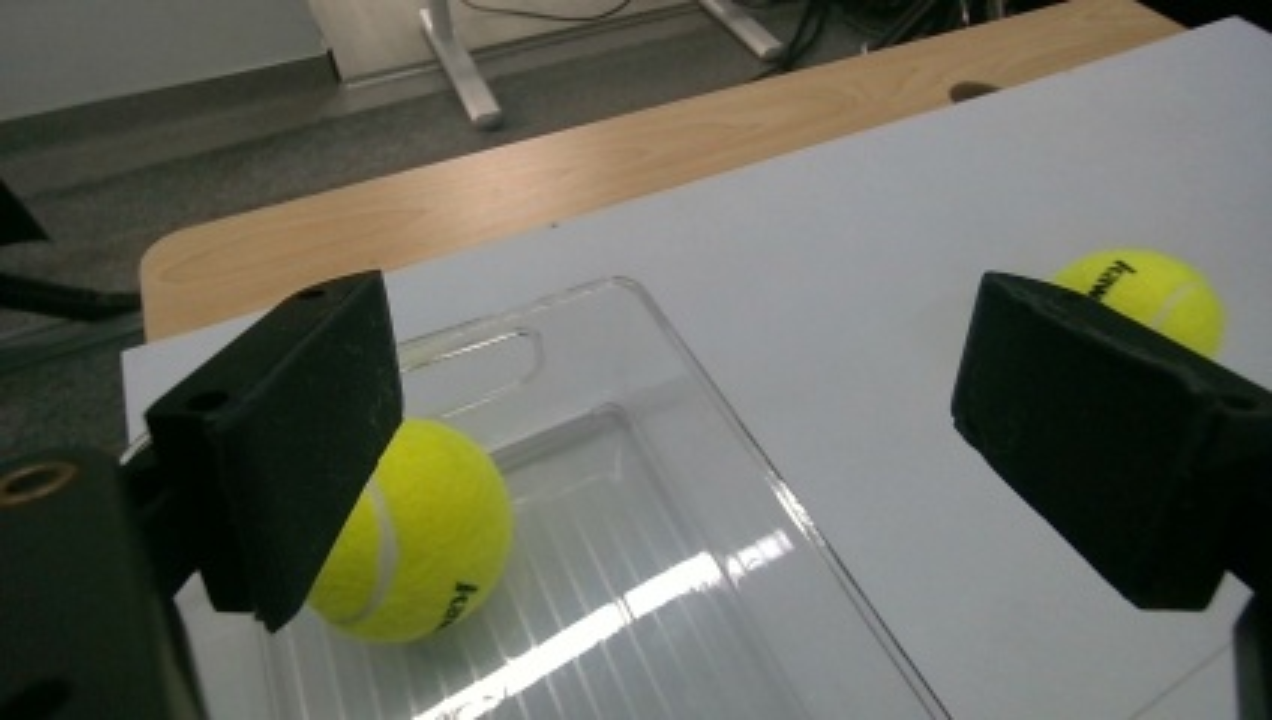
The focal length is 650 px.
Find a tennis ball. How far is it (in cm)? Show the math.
Pixel: (412, 568)
Endpoints: (374, 639), (476, 449)
Size in the image = sqrt((476 - 374)^2 + (639 - 449)^2) = 216 px
Real size: about 5.9 cm
Depth = focal length * real size / size in the image = 650 * 5.9 / 216 = 17.8 cm
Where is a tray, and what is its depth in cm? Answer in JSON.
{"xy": [676, 607], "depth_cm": 22.3}
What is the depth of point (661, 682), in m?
0.207
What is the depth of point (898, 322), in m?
0.312
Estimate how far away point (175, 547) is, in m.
0.063
